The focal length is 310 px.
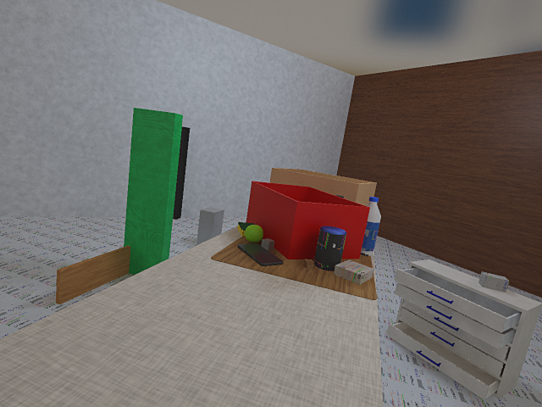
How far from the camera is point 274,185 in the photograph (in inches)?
49.00

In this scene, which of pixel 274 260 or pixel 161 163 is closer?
pixel 274 260

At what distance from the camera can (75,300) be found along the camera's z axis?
1.905 m

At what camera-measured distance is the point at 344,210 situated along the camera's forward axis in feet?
3.080

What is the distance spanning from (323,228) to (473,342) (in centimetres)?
144.6

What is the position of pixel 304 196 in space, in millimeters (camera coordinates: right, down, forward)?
(140, -30, 1309)

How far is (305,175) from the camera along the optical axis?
132.3cm

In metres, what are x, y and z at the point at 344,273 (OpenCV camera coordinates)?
(0.191, 0.183, 0.816)

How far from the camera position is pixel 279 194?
3.211 ft

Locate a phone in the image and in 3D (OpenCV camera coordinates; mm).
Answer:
(260, 254), at (-30, 144, 877)

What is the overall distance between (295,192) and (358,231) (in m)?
0.379

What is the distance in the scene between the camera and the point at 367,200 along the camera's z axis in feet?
4.558

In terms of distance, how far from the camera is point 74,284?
1910 mm

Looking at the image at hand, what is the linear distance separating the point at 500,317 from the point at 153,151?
2.207m

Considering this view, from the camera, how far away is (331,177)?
5.137 feet

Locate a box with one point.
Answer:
(353, 271)

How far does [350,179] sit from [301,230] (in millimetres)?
716

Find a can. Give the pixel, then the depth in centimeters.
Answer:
[329,248], 84.2 centimeters

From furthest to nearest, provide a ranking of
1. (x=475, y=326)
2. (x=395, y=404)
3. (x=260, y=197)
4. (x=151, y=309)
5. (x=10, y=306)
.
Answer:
(x=10, y=306) > (x=475, y=326) > (x=395, y=404) > (x=260, y=197) > (x=151, y=309)

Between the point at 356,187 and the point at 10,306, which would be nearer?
the point at 356,187
